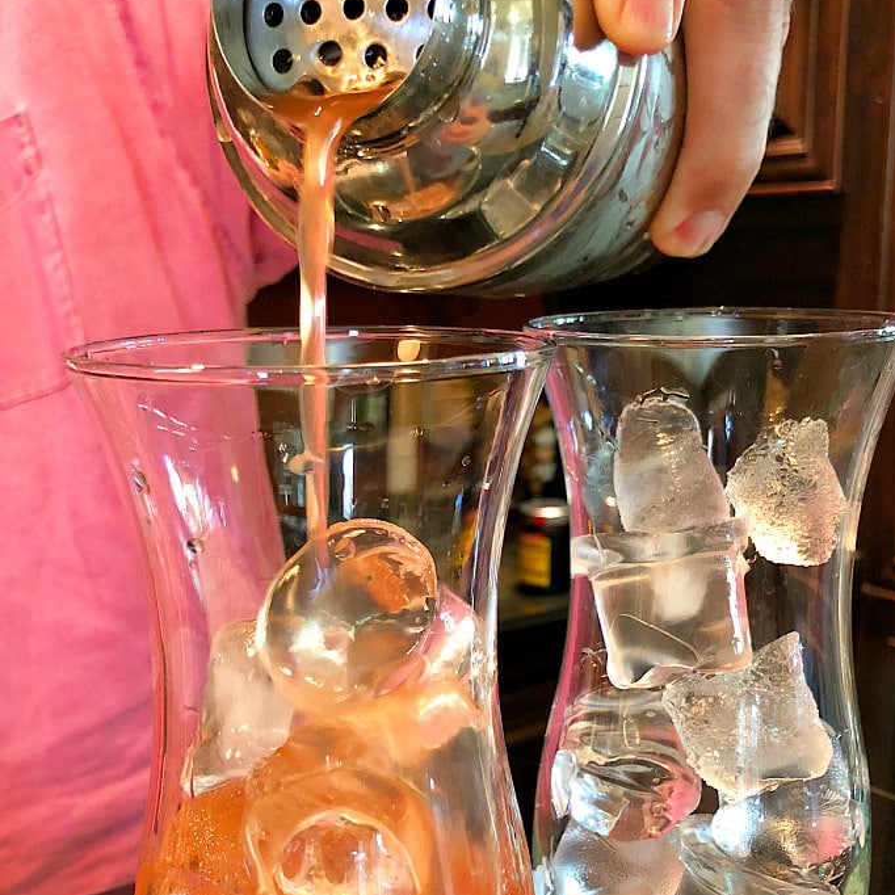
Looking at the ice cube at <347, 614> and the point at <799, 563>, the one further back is the point at <799, 563>.
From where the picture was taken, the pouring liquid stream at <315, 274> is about 31.9 centimeters away.
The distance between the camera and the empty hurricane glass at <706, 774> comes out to 34.4 centimeters.
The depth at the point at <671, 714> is 34.7 centimeters.
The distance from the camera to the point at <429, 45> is 32.8 centimeters.
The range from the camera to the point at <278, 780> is 30.1 centimeters.
